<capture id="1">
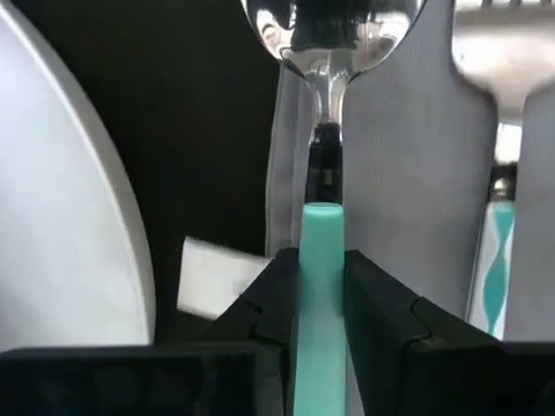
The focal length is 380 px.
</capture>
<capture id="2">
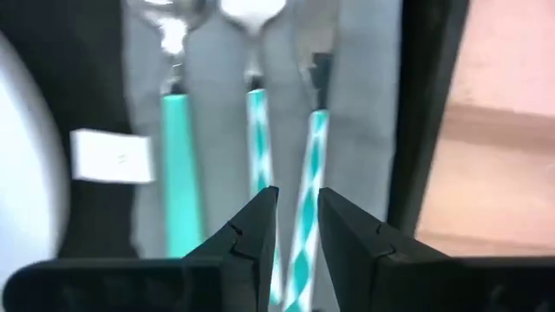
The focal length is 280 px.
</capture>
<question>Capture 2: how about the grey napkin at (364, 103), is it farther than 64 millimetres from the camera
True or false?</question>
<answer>True.</answer>
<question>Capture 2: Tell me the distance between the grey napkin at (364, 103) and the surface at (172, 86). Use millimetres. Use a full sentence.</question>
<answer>The distance from the grey napkin at (364, 103) to the surface at (172, 86) is 96 millimetres.</answer>
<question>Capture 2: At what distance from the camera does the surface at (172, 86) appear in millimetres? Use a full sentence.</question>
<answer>The surface at (172, 86) is at a depth of 141 millimetres.</answer>
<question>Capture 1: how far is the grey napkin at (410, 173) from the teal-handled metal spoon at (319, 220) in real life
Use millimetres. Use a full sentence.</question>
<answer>As the crow flies, the teal-handled metal spoon at (319, 220) to the grey napkin at (410, 173) is 31 millimetres.</answer>
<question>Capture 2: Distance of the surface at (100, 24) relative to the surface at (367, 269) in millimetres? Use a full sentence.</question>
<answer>Taking depth into account, the surface at (367, 269) and the surface at (100, 24) are 155 millimetres apart.</answer>
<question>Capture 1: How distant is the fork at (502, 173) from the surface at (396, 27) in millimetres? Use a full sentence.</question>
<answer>The real-world distance between the surface at (396, 27) and the fork at (502, 173) is approximately 48 millimetres.</answer>
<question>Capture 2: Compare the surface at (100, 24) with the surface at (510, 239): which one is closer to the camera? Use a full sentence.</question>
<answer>Out of the surface at (100, 24) and the surface at (510, 239), closest to the camera is the surface at (100, 24).</answer>
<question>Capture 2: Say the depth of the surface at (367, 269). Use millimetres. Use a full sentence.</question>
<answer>The estimated depth of the surface at (367, 269) from the camera is 64 millimetres.</answer>
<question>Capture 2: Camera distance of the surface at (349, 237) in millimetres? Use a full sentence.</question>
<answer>From where the picture was taken, the surface at (349, 237) is about 73 millimetres away.</answer>
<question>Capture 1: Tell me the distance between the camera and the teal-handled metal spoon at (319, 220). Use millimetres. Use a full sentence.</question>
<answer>The teal-handled metal spoon at (319, 220) sits 98 millimetres from the camera.</answer>
